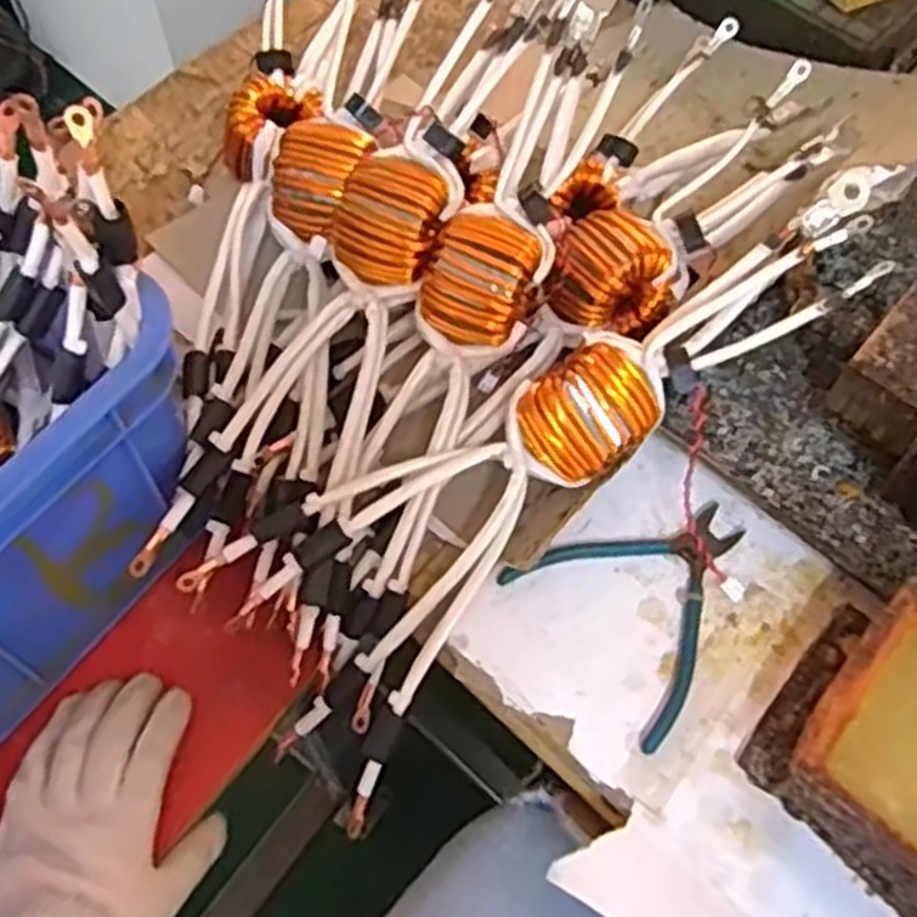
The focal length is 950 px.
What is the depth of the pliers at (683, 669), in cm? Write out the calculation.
Opposite edges: (504, 567), (660, 747)
Real size across the view ≈ 13.9 cm
Size in the image = sqrt((660 - 504)^2 + (747 - 567)^2) = 238 px
Depth = focal length * real size / size in the image = 950 * 13.9 / 238 = 55.5 cm
